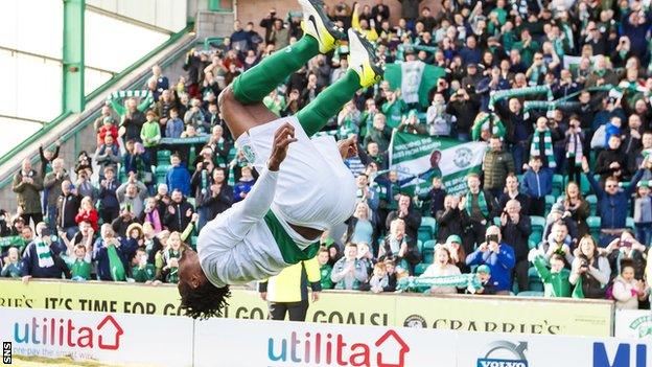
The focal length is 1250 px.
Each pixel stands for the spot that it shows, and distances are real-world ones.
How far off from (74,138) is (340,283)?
10204mm

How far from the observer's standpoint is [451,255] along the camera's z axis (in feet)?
50.2

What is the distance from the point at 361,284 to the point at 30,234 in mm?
5812

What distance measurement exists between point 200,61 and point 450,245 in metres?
8.80

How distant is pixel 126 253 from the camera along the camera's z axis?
1783 centimetres

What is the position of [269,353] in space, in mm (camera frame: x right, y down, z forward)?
(-606, 1811, 13336)

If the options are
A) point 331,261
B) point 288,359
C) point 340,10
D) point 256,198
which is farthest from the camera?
point 340,10

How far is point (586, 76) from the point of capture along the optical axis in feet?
59.0

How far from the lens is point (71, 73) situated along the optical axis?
25.0m

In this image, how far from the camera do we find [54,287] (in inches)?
679

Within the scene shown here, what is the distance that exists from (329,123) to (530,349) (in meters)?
8.32

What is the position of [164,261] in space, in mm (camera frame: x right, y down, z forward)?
(-2221, 1078, 17250)

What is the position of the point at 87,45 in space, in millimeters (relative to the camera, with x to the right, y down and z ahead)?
(-4846, -2799, 25453)

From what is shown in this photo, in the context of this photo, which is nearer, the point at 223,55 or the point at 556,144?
the point at 556,144

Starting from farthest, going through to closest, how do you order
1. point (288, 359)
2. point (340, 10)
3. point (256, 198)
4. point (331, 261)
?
point (340, 10), point (331, 261), point (288, 359), point (256, 198)

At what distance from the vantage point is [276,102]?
1997 cm

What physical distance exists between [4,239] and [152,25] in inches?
331

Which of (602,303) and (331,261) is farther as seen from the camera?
(331,261)

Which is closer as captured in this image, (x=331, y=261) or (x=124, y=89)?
(x=331, y=261)

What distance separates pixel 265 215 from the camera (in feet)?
25.6

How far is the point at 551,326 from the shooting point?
14.0m

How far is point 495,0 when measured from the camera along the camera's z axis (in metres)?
21.3

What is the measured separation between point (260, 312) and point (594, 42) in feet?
23.3
